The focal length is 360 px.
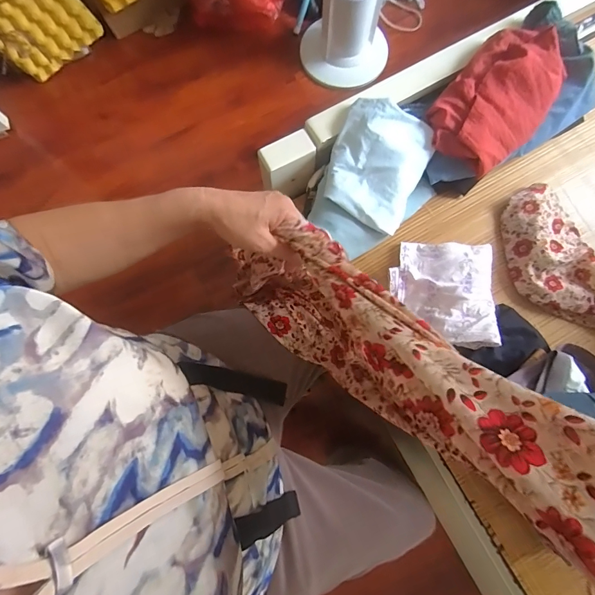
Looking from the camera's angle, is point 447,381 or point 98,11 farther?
point 98,11

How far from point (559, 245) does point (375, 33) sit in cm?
100.7

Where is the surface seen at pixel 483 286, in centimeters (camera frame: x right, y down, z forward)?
(32.3, -1.9, 62.2)

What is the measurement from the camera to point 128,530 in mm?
226

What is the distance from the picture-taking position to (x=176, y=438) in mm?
281

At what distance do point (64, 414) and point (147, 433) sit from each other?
6.0 cm

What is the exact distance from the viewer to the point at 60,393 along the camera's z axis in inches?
9.19

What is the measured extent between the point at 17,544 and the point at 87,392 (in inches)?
3.52

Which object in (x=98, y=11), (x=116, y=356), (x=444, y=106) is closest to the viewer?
(x=116, y=356)

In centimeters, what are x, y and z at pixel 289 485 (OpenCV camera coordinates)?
(-1.2, 25.9, 49.3)

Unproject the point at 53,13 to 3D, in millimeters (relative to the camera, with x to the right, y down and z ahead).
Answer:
(-730, -849, 1063)

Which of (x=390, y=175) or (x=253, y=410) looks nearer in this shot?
(x=253, y=410)

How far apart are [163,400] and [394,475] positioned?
0.477m

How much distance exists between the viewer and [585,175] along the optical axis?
2.308 feet

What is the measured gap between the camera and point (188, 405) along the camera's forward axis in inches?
12.27

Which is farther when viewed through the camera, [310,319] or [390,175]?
[390,175]

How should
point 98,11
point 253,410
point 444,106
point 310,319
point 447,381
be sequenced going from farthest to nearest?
point 98,11, point 444,106, point 310,319, point 253,410, point 447,381

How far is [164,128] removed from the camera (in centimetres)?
118.5

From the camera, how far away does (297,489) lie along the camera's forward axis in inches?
19.78

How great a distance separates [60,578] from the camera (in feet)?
0.605

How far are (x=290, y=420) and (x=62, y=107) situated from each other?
1.296m

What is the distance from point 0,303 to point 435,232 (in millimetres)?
649

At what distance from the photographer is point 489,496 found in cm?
59.7
